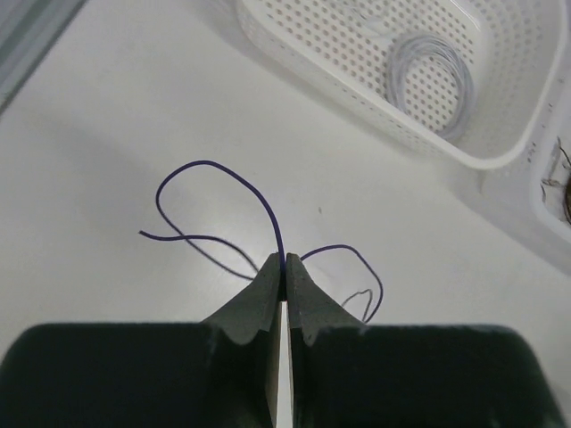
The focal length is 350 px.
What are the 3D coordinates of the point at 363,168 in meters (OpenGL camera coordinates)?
(0.100, 0.062, -0.402)

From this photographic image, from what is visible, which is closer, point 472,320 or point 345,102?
point 345,102

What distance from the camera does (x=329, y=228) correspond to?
0.39 metres

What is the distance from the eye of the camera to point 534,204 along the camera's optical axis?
34.4cm

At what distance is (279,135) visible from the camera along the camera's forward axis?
37.1 cm

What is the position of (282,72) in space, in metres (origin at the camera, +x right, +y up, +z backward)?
(0.006, 0.159, -0.368)

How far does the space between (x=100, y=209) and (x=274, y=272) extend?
0.27 metres

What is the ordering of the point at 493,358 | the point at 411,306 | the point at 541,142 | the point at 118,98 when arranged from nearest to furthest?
the point at 493,358, the point at 118,98, the point at 541,142, the point at 411,306

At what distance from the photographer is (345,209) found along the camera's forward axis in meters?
0.40

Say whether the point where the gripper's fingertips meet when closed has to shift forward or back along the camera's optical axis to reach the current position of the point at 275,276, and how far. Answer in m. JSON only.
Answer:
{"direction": "back", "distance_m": 0.039}

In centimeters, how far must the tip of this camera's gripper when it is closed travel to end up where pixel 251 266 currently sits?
22.2

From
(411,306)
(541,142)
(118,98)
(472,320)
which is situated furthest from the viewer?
(472,320)

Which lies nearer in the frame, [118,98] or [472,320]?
[118,98]

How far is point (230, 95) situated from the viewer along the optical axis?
1.163ft

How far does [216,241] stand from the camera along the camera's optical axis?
357mm

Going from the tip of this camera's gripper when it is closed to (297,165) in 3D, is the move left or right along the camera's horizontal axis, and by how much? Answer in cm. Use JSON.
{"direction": "right", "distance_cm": 2.3}

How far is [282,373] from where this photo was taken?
0.10 meters

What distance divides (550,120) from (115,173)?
0.44 meters

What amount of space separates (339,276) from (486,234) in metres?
0.22

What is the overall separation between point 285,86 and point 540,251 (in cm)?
42.7

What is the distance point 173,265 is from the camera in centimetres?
34.6

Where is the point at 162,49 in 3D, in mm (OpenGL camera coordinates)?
(-109, 167, -334)

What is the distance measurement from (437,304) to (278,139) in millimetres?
289

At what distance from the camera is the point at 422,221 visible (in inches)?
16.87

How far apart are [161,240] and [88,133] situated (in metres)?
0.12

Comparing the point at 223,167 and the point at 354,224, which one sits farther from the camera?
the point at 354,224

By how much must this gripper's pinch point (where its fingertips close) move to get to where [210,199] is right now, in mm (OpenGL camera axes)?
(-66, 41, -204)
